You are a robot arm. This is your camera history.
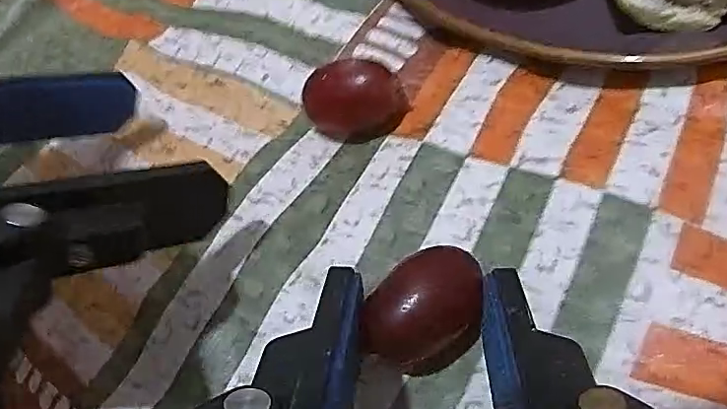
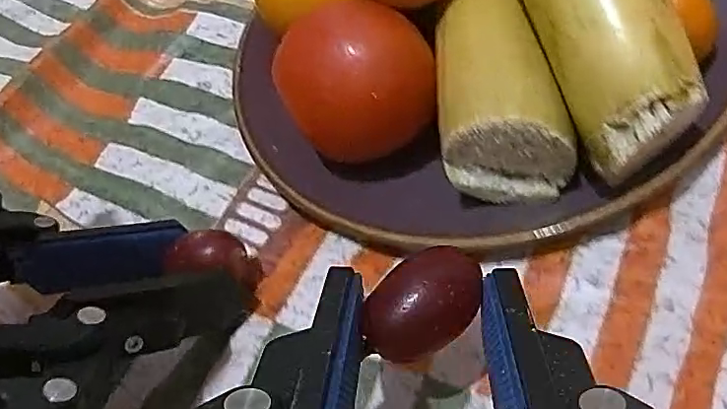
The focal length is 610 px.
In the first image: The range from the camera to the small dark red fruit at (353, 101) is 0.154 metres.
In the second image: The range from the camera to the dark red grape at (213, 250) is 0.162 metres.
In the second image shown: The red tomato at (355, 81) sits 0.168 metres from the camera.
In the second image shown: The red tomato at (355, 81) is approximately 0.045 metres in width.
